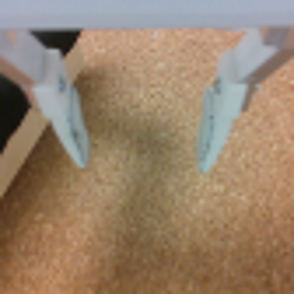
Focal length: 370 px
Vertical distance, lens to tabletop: 27 cm
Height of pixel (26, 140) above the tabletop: 3 cm
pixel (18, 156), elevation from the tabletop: 3 cm
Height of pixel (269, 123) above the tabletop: 0 cm
